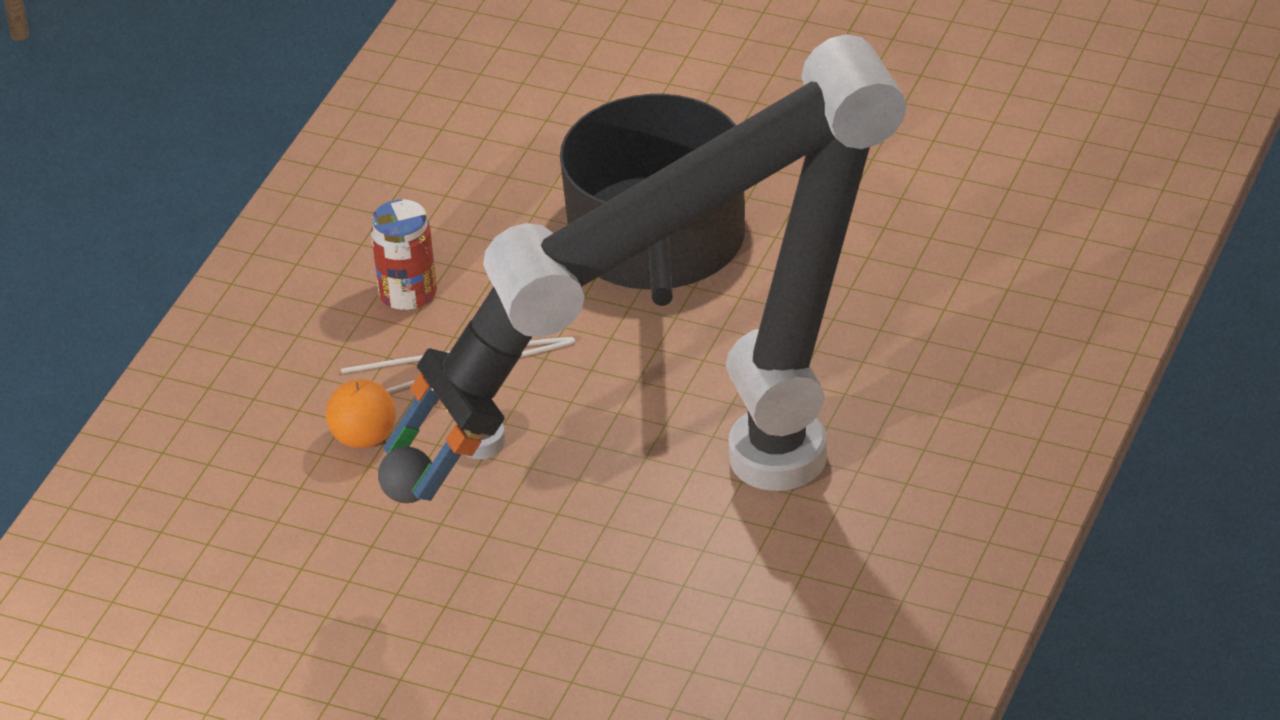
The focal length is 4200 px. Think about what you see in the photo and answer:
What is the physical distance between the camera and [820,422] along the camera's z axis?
433.7 cm

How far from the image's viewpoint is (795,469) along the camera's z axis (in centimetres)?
428.9

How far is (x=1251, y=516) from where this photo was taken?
17.699ft

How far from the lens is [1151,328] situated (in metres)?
4.466

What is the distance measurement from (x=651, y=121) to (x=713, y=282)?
210 millimetres

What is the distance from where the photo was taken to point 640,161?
15.352 ft

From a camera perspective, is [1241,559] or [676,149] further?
[1241,559]

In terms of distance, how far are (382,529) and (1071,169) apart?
915mm

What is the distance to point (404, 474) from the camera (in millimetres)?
4154

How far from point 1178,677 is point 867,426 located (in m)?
0.976

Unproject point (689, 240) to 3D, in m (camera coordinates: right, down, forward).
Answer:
(0.053, -0.128, 4.515)

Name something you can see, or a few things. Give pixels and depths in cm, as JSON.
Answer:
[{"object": "ball", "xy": [402, 473], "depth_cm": 415.4}]

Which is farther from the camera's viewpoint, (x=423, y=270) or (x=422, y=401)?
(x=423, y=270)

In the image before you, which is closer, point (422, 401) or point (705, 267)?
point (422, 401)

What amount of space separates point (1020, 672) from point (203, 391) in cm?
94.5

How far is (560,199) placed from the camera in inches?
184.14

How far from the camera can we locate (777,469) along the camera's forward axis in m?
4.286

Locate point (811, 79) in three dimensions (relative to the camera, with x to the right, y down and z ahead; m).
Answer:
(0.166, -0.271, 4.059)
